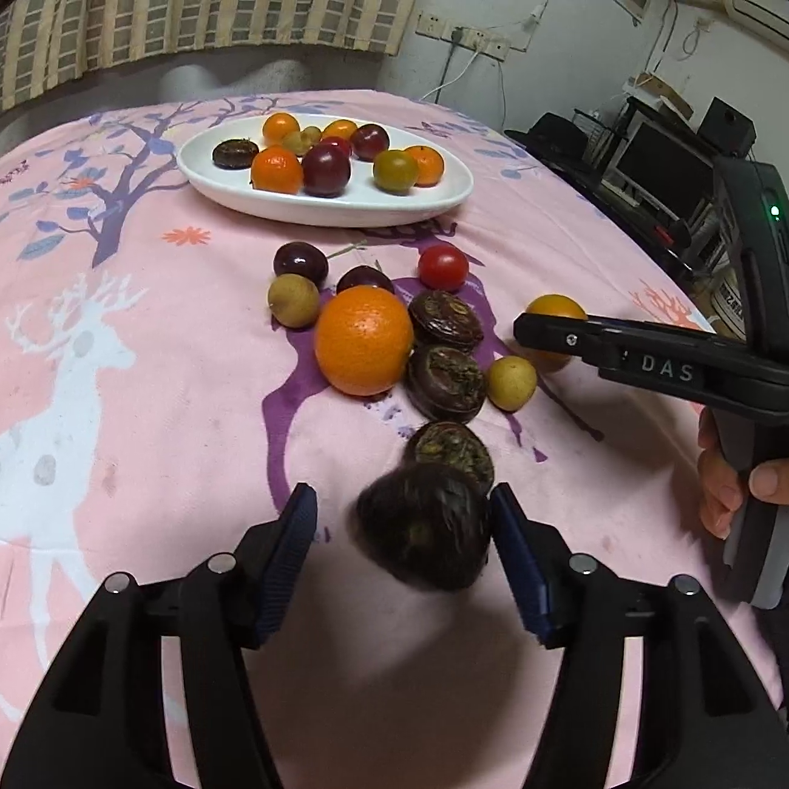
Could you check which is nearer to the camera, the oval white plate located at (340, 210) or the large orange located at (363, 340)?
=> the large orange
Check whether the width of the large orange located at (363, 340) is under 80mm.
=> yes
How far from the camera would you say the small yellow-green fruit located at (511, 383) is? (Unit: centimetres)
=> 16.7cm
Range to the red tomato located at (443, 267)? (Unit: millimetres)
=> 213mm
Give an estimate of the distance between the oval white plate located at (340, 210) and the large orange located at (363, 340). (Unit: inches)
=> 4.4in
